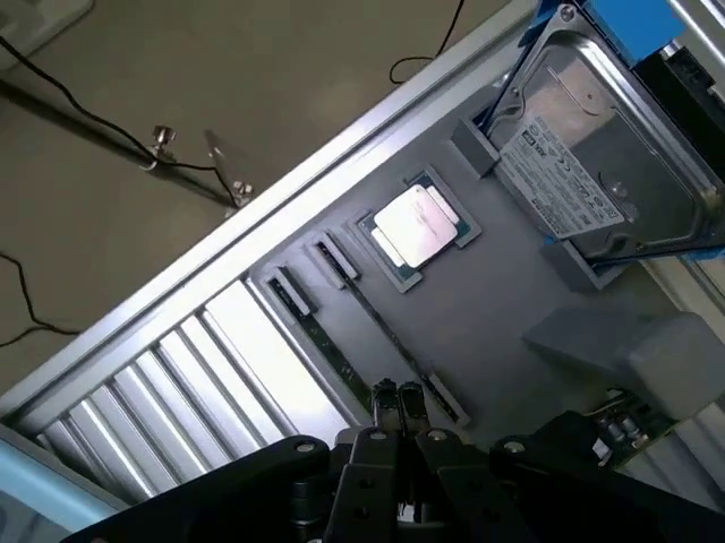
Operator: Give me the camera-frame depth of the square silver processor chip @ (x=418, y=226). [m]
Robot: 0.276 meters.
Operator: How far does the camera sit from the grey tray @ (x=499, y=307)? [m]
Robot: 0.285 meters.
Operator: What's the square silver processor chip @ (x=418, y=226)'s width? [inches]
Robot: 1.9 inches.
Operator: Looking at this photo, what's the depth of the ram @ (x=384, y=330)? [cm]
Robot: 28.7 centimeters.
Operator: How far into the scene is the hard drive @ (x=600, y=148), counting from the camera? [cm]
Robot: 17.2 centimeters.
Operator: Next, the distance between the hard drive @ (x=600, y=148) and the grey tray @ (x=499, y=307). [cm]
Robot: 13.3 centimeters.
